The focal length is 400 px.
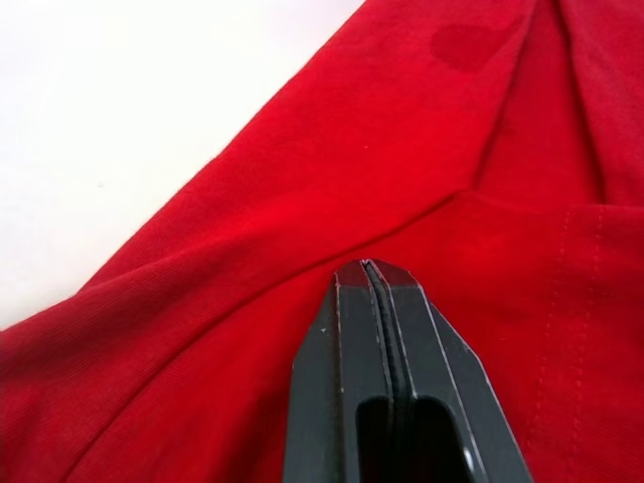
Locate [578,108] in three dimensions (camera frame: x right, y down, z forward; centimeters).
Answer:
(8.4, -4.4, 12.9)

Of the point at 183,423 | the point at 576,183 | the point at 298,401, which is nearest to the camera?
the point at 298,401

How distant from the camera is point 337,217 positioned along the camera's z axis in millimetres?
106

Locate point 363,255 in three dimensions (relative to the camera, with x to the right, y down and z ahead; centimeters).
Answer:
(1.0, 0.4, 10.1)

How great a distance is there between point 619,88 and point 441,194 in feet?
0.265

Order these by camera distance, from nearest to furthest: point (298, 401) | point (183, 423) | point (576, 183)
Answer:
point (298, 401) → point (183, 423) → point (576, 183)

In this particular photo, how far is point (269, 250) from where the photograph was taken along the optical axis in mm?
100

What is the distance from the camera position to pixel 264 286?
9.6cm

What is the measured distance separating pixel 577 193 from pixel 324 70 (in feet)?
0.288

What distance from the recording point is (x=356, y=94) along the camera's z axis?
0.131 metres

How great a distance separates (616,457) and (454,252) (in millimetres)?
49

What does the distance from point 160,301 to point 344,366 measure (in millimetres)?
50

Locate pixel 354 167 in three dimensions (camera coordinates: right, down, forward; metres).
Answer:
(0.009, -0.021, 0.116)

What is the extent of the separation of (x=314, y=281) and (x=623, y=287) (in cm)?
6.7

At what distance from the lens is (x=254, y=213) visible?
0.106 m

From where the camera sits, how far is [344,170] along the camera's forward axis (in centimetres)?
11.5

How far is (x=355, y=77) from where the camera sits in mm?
135

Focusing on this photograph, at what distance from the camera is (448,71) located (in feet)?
0.455

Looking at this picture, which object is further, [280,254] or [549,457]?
[280,254]

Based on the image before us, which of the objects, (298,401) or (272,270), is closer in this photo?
(298,401)

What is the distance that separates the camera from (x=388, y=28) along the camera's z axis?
0.150 m

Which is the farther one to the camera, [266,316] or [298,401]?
[266,316]

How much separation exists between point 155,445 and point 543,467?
74mm
